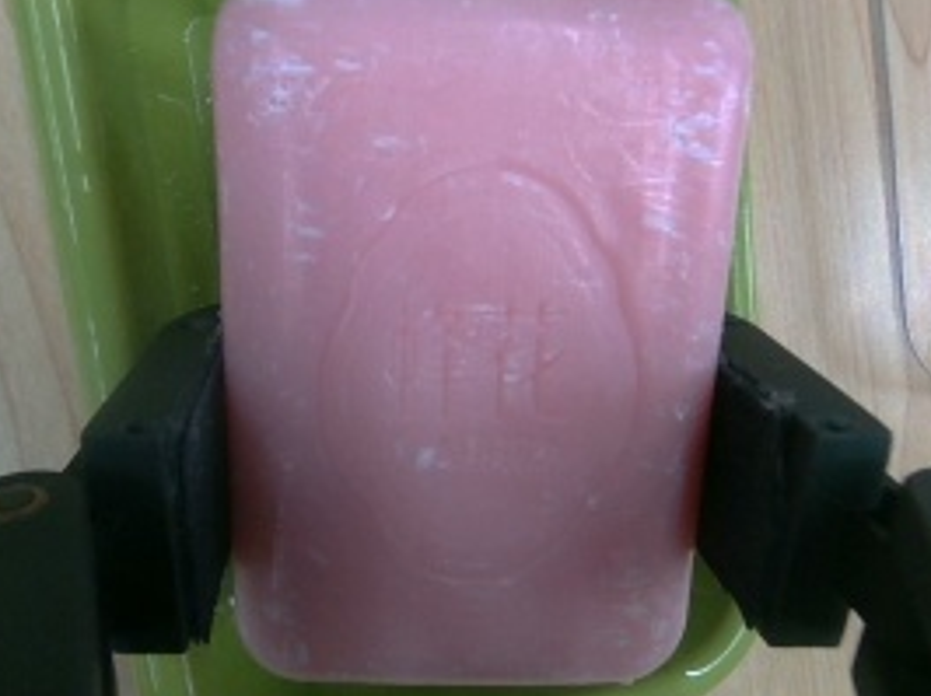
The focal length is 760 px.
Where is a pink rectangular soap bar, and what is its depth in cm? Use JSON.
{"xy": [474, 320], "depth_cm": 6.8}
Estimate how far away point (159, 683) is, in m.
0.094
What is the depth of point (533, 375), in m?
0.069
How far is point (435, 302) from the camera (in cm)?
6.7
